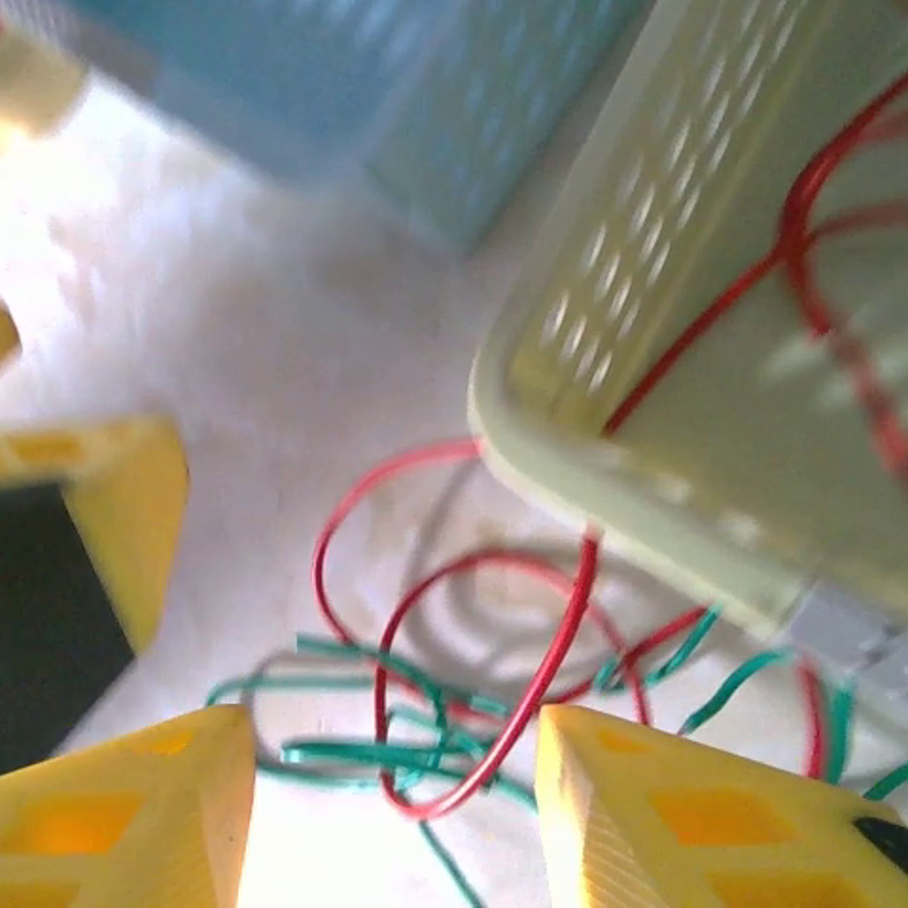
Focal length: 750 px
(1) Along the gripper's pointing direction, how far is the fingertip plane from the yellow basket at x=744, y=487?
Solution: 0.098 m
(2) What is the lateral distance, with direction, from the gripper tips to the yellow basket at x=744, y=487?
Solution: 0.090 m to the right
